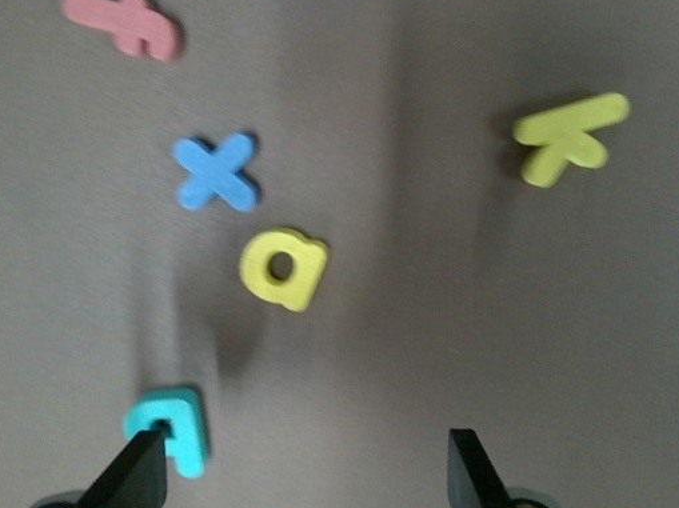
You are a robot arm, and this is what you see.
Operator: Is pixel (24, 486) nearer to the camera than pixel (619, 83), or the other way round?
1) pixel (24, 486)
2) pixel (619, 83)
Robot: 2
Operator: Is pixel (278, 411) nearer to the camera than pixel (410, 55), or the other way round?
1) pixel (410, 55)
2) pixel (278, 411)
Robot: 1
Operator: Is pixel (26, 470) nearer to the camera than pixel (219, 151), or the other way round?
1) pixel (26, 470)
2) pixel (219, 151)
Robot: 2
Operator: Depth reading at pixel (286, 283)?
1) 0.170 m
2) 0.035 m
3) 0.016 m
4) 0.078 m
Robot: 1
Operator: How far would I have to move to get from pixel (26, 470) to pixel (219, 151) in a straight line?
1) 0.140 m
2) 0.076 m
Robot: 1
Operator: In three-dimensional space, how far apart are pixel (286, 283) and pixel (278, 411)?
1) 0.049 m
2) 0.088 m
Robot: 1
